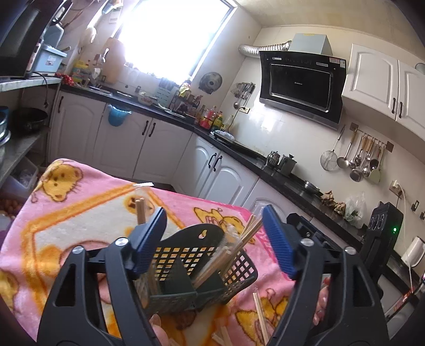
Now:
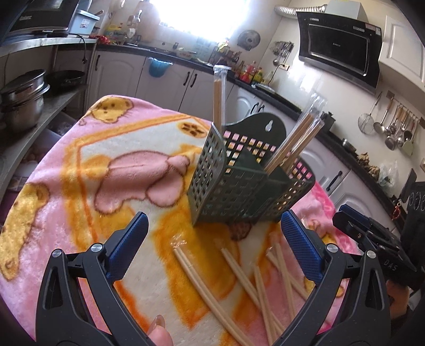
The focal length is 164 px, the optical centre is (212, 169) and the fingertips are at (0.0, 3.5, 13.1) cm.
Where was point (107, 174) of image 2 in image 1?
[59, 272]
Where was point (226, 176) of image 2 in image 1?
[153, 302]
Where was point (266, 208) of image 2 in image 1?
[208, 301]
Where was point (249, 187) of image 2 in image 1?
[182, 300]
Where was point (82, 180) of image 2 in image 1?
[40, 276]
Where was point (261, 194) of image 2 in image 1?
[197, 299]
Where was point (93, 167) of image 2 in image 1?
[47, 261]
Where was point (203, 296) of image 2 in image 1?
out of view
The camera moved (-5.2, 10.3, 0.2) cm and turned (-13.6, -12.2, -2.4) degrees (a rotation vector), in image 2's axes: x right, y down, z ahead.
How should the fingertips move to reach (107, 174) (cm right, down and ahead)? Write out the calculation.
Same point in image 1: (59, 272)
Lens distortion: too large to triangulate
Depth ≈ 20.4 cm
Right of the camera ≈ -15.2 cm
Down from the camera ≈ 0.7 cm
Offset = (right, down, depth) − fingertips = (-15.2, 0.7, 20.4) − (0.0, 3.5, 13.1) = (-15.2, -2.8, 7.3) cm
Between the fingers? no
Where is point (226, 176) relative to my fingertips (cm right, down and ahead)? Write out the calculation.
Same point in image 1: (153, 302)
Lens distortion: too large to triangulate
Depth ≈ 17.4 cm
Right of the camera = (x − centre x) × depth / focal length = (226 − 212) × 17.4 / 164 = 1.5 cm
Down from the camera = (y − centre y) × depth / focal length = (176 − 169) × 17.4 / 164 = 0.7 cm
Offset = (right, down, depth) − fingertips = (1.5, 0.7, 17.4) − (0.0, 3.5, 13.1) = (1.5, -2.8, 4.3) cm
Between the fingers? no
